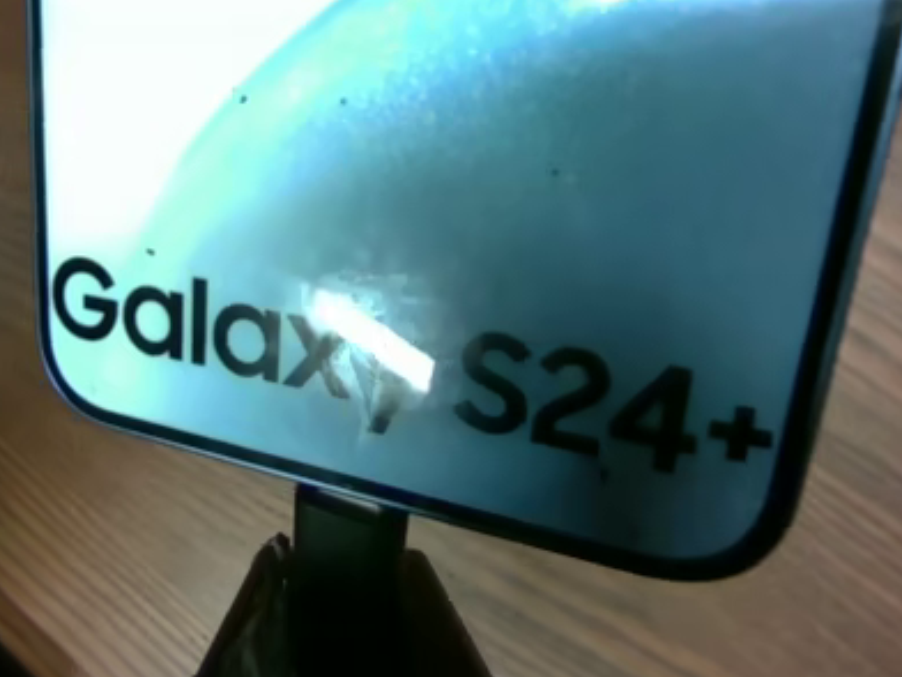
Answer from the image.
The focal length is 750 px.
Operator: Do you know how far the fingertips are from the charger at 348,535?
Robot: The gap from the gripper tips to the charger at 348,535 is around 2.0 centimetres.
